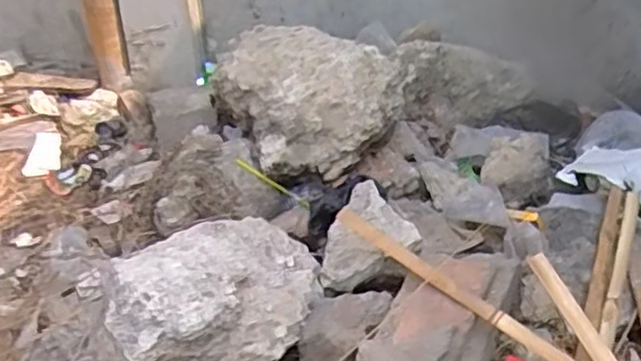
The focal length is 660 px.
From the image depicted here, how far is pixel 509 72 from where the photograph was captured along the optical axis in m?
1.527

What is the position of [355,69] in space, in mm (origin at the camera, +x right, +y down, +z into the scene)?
(67, -201, 1234)

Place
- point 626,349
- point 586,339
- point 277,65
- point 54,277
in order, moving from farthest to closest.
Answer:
point 277,65, point 54,277, point 626,349, point 586,339

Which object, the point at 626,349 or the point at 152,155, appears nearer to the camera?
the point at 626,349

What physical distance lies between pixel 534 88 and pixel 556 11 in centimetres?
17.5

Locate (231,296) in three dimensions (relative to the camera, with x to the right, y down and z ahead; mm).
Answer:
(-120, 159, 900)

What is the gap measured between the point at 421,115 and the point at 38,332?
3.011ft

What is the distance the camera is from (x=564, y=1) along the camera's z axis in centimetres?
144.7

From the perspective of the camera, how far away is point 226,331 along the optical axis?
88.4 centimetres

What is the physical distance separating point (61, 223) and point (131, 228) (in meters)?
0.151

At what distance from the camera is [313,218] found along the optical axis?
113.5 cm

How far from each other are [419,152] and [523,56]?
383 mm

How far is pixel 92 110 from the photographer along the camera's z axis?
160.0cm

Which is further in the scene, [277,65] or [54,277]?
[277,65]

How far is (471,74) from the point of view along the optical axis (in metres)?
1.513

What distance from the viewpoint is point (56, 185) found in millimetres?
1391

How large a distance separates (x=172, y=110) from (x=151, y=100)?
0.093 meters

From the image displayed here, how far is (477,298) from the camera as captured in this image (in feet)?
3.019

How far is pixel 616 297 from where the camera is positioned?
1.024 m

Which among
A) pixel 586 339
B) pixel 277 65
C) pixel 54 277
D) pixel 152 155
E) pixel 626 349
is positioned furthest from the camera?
pixel 152 155

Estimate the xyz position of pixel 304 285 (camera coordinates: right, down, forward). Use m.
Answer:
(-0.024, 0.163, 1.015)

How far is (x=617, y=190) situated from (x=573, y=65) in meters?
0.398

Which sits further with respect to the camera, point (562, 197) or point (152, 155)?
point (152, 155)
